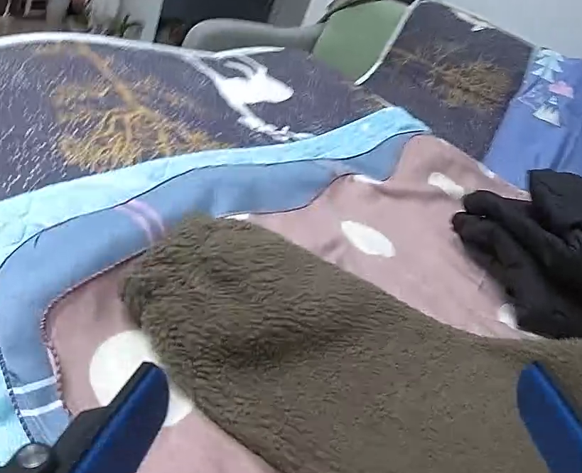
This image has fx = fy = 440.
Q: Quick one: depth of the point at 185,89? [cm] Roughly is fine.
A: That's 56 cm.
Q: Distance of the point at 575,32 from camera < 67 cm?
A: No.
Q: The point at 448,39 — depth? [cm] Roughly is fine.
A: Somewhere near 124 cm.
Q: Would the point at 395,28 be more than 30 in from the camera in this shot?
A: Yes.
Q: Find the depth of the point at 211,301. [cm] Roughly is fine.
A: Estimated at 24 cm.
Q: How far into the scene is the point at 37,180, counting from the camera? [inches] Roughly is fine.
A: The point at 37,180 sits about 12 in away.
